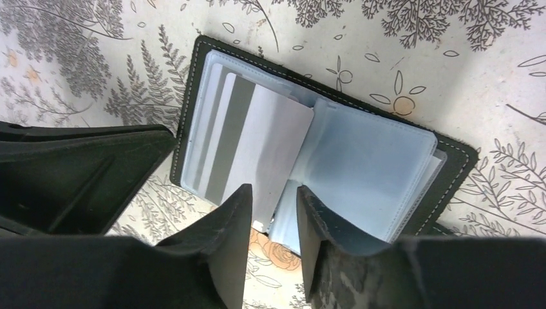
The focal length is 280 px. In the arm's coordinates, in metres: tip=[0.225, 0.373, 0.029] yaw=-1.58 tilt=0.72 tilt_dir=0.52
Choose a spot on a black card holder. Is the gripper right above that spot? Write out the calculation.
Black card holder: at (461, 160)
Where the gripper would land: (283, 184)
Error right in the image ≈ 0.086 m
Error up in the image ≈ 0.022 m
Image right, in the arm's axes = (cos(yaw), sin(yaw)) = (cos(-1.58), sin(-1.58)) = (-0.009, -1.000)
Image up, in the arm's axes = (-sin(yaw), cos(yaw)) = (1.000, -0.009)
Move = error right × image right + error up × image up = 0.086 × (-0.009, -1.000) + 0.022 × (1.000, -0.009) = (0.021, -0.086) m
Goal = tip + move = (0.225, 0.373) + (0.021, -0.086) = (0.246, 0.287) m
Length of the move = √(0.021² + (-0.086)²) = 0.089 m
Lined up (within 0.02 m)? 0.089 ≥ 0.02, so no
